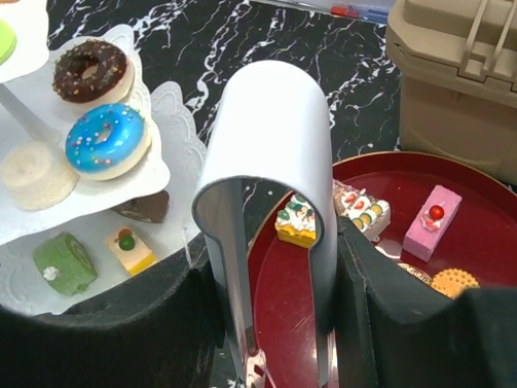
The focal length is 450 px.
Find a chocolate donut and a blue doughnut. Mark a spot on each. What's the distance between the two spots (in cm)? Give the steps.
Chocolate donut: at (94, 63), depth ≈ 38.2 cm
Blue doughnut: at (106, 133), depth ≈ 34.8 cm
Difference in the image plane ≈ 6.9 cm
Depth difference = 38.2 − 34.8 = 3.4 cm
Straight-line distance = √(difference in the image plane² + depth difference²) = √(6.9² + 3.4²) = 7.7 cm
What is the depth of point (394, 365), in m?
0.052
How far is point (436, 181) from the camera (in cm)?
47.3
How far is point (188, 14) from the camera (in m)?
0.659
